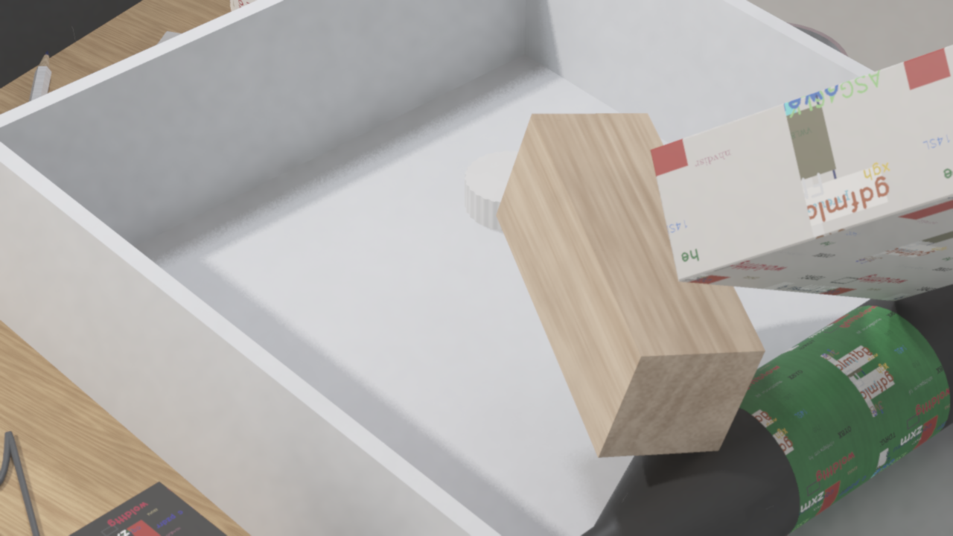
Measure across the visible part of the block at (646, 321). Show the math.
True span ≈ 18.0 cm
Endpoints: (559, 113), (701, 451)
Span in the image = √((701 − 559)² + (451 − 113)²) = 367 px
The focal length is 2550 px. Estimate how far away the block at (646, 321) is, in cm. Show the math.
Distance from the camera = focal length × true span / span in the image = 2550 × 18.0 / 367 = 125.1 cm
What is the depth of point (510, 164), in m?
1.476
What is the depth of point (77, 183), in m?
1.391
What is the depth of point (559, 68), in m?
1.580
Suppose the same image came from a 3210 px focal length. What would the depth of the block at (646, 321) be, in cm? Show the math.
Distance from the camera = focal length × true span / span in the image = 3210 × 18.0 / 367 = 157.4 cm
